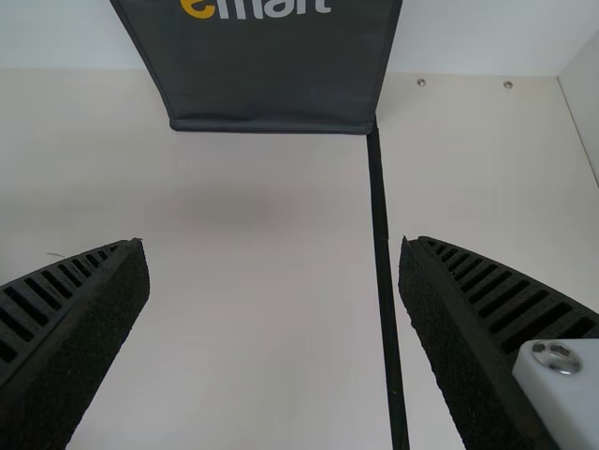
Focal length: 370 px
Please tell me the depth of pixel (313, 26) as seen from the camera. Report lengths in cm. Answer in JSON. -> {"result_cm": 38.5}
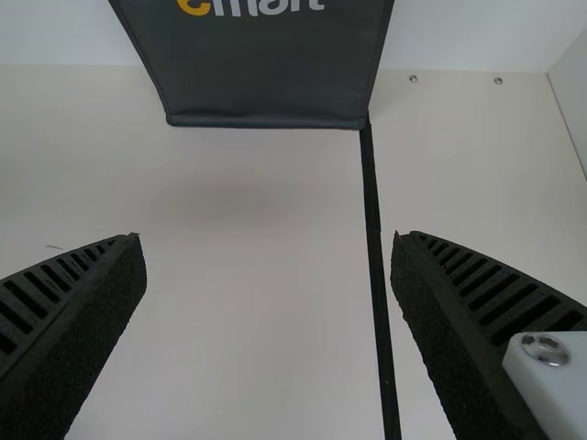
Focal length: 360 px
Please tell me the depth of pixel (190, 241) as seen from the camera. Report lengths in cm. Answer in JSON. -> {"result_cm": 45.8}
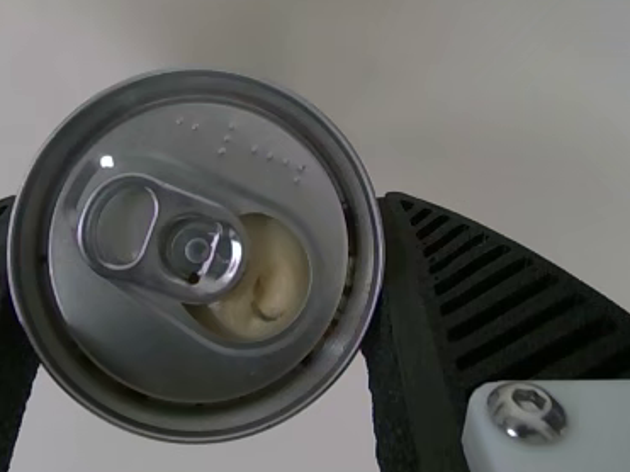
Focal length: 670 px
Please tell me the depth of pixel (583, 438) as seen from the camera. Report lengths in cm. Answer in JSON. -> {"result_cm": 6.5}
